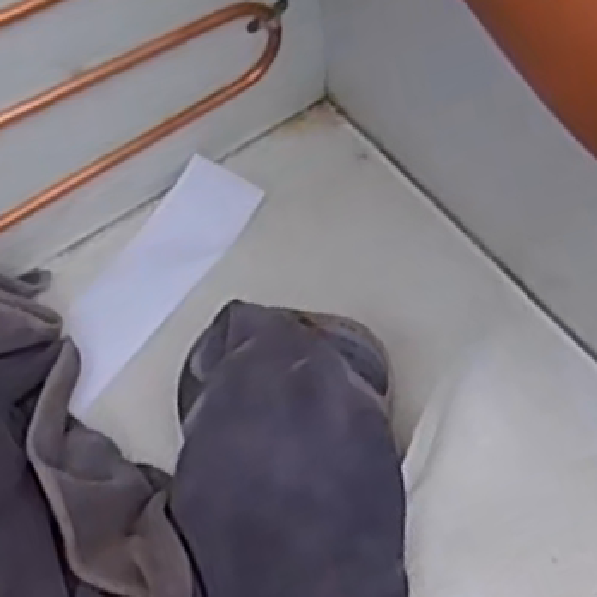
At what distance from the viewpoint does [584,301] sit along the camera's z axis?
0.640 m

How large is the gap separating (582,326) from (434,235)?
0.356 ft

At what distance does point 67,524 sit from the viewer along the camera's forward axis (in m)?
0.549

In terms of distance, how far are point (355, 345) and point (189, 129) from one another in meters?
0.208

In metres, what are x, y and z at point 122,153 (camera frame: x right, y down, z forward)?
(-0.112, -0.092, 0.684)

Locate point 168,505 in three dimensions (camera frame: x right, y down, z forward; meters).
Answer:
(-0.067, 0.107, 0.557)

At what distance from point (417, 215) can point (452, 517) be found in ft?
0.669

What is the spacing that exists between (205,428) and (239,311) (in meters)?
0.069

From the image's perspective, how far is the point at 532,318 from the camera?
2.168 feet

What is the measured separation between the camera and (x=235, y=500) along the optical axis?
1.777 feet

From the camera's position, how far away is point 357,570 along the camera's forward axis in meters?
0.536

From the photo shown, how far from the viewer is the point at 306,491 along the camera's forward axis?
1.755 feet

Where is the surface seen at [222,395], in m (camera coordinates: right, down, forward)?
(-0.039, 0.049, 0.548)

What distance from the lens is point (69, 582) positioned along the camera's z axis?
1.851 ft

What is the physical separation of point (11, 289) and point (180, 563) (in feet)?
0.715

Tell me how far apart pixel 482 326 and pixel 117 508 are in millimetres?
243

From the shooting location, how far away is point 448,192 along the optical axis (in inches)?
27.77

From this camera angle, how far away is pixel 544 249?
2.127 ft
